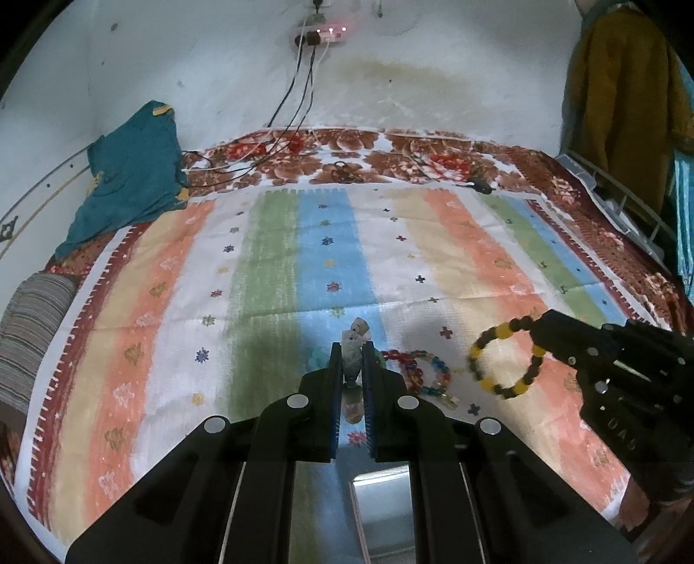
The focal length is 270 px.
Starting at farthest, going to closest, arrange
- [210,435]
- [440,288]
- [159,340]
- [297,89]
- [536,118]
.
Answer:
[536,118] > [297,89] > [440,288] > [159,340] > [210,435]

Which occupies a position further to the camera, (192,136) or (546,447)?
(192,136)

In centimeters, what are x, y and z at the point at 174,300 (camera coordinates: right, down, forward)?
(-29.2, 2.3, 36.9)

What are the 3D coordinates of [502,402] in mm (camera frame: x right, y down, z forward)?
(192, 148, 277)

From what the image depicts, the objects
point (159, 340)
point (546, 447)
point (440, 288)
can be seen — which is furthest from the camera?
point (440, 288)

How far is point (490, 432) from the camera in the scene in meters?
0.062

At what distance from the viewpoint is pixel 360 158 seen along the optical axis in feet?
2.526

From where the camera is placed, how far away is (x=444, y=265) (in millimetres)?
458

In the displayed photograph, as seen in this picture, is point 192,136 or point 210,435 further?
point 192,136

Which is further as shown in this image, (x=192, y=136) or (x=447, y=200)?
(x=192, y=136)

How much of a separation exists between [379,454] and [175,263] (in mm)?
513

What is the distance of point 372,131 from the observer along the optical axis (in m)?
0.828

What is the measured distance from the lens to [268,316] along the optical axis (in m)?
0.364

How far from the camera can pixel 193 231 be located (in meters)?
0.505

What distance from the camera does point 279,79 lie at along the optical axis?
2.226 feet

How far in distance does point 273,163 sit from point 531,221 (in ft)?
2.606

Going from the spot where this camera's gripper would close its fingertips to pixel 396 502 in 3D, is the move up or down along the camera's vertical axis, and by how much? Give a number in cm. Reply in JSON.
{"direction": "down", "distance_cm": 18.0}

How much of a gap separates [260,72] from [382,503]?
109.5 cm

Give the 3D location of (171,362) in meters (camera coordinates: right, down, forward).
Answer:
(-0.246, 0.104, 0.292)

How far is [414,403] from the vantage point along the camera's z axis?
7.8cm

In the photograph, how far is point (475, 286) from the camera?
1.379 feet

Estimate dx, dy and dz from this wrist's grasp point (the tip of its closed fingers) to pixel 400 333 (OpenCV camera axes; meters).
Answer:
(0.066, 0.028, 0.220)

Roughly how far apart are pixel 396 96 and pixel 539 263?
736 millimetres

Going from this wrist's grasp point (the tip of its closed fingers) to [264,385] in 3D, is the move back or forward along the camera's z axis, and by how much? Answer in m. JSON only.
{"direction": "forward", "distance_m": 0.159}

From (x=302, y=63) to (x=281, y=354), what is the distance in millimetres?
897

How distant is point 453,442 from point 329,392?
4.5 cm

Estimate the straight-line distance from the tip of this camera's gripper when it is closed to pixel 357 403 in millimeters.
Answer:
24
